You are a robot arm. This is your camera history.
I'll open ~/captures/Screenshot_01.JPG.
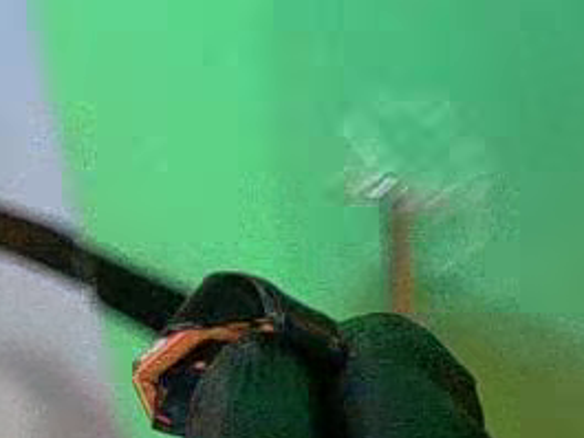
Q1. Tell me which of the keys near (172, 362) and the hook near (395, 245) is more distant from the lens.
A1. the hook

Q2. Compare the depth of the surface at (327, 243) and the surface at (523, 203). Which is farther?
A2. the surface at (327, 243)

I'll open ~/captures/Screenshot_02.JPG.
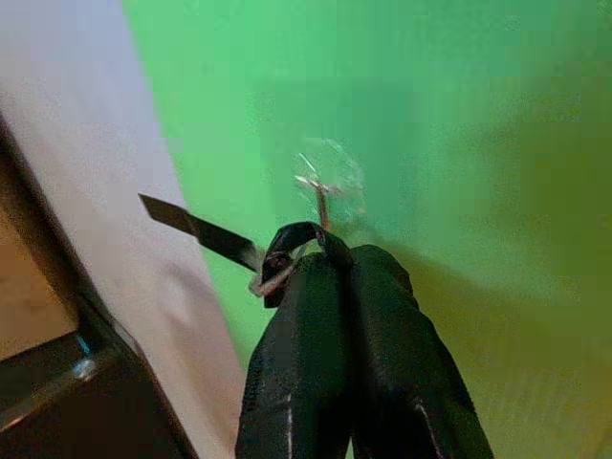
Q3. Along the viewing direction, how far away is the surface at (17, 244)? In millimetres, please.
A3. about 479 mm

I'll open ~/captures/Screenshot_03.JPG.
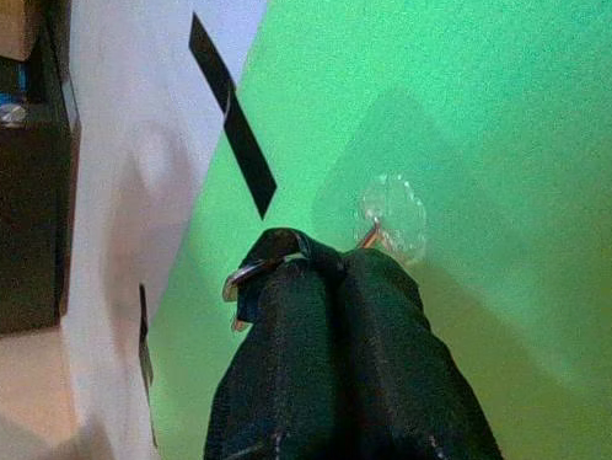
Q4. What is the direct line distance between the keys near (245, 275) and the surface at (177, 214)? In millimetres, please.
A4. about 191 mm

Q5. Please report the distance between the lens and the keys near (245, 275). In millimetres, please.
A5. about 104 mm

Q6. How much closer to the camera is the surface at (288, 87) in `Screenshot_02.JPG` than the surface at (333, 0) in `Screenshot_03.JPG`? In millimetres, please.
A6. 33 mm

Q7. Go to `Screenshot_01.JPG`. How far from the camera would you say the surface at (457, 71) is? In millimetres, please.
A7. about 119 mm

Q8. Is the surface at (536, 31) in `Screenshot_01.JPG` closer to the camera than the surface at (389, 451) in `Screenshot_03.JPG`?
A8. no

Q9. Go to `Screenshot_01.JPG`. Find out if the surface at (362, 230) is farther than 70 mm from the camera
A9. yes

